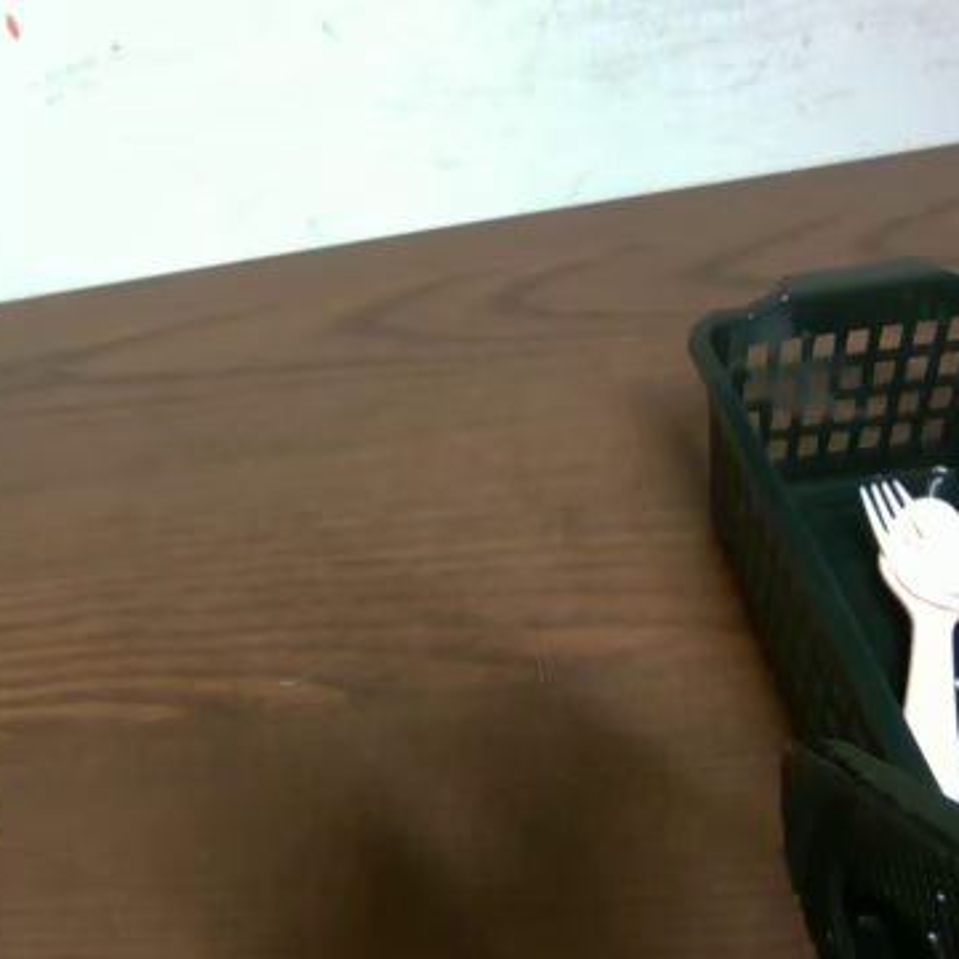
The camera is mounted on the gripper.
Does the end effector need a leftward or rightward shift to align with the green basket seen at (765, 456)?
right

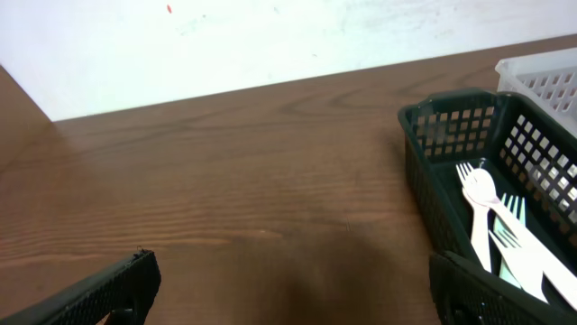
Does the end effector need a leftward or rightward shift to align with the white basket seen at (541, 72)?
right

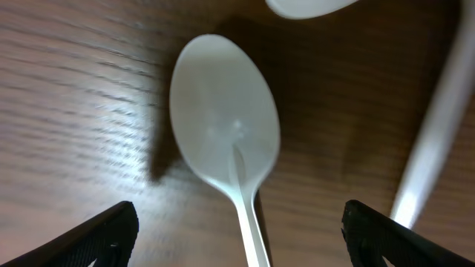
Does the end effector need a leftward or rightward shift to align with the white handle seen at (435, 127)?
right

